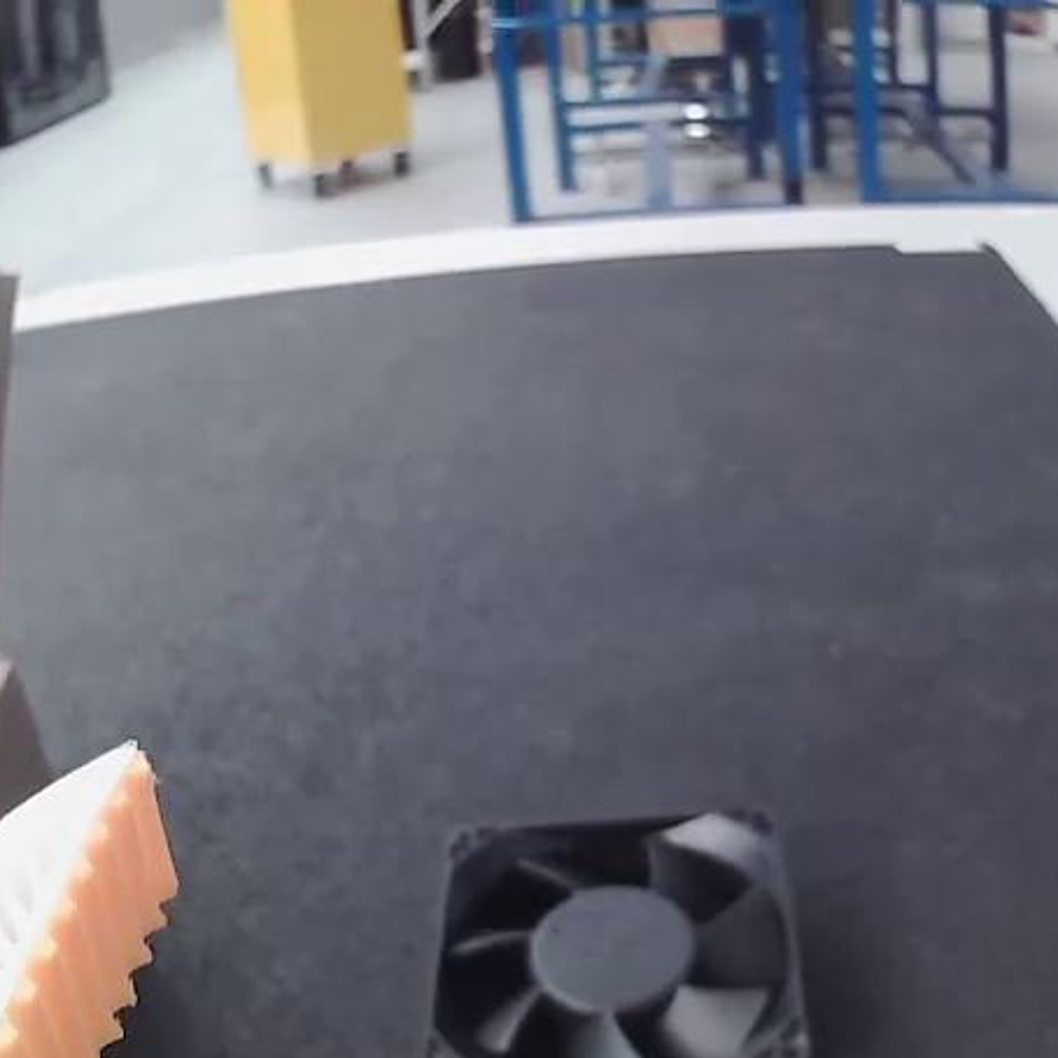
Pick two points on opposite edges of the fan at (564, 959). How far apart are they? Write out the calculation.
Actual span ≈ 9.1 cm
Edges: (438, 968), (794, 944)
Span in pixels = √((794 - 438)² + (968 - 944)²) = 357 px
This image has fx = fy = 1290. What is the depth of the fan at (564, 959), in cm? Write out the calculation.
Depth = focal length × actual span / span in pixels = 1290 × 9.1 / 357 = 32.9 cm
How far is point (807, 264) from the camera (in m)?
0.91
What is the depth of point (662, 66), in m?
4.02
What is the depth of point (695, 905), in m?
0.34
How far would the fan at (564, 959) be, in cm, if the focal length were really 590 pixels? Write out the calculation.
Depth = focal length × actual span / span in pixels = 590 × 9.1 / 357 = 15.0 cm
